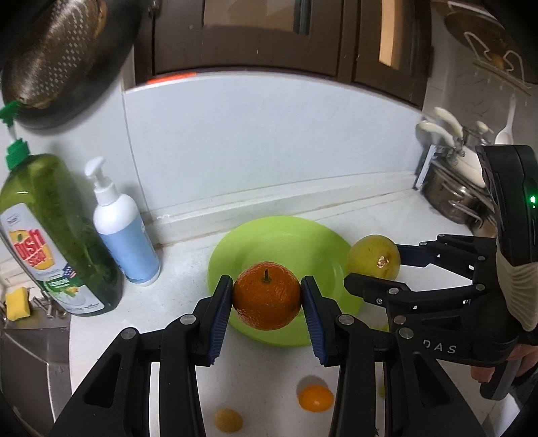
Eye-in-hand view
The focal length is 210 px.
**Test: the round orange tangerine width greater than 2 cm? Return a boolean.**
True

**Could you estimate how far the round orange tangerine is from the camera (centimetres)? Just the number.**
10.0

